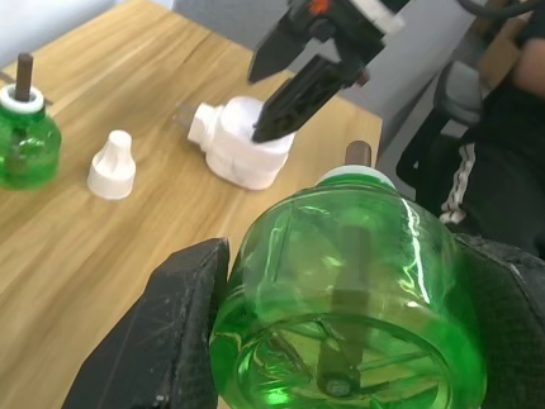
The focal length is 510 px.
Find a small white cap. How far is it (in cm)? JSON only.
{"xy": [113, 167], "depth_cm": 28.8}
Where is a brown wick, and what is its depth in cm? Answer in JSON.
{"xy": [25, 60], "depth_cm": 24.1}
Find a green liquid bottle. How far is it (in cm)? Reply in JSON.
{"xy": [346, 351], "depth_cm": 7.7}
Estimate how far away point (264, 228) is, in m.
0.09
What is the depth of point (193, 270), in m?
0.08
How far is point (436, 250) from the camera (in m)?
0.09
